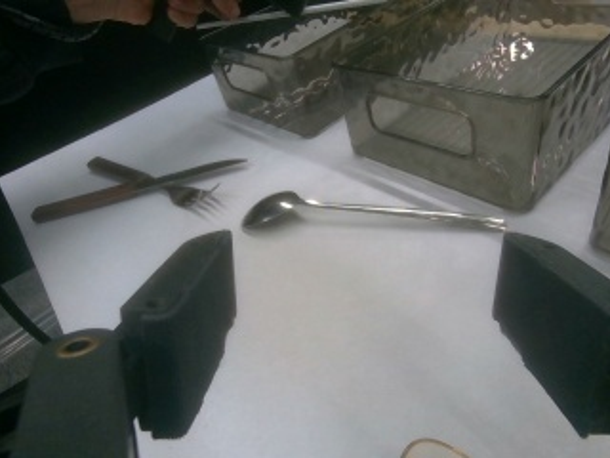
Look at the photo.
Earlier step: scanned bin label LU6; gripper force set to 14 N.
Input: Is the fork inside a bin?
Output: No, the fork is lying on the white surface.
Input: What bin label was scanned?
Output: Label LU6
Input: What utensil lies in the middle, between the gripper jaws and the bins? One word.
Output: Spoon
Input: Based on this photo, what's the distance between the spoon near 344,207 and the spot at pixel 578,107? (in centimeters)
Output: 15.4
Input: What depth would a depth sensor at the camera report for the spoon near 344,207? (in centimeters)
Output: 29.0
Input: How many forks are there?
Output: There is one fork.
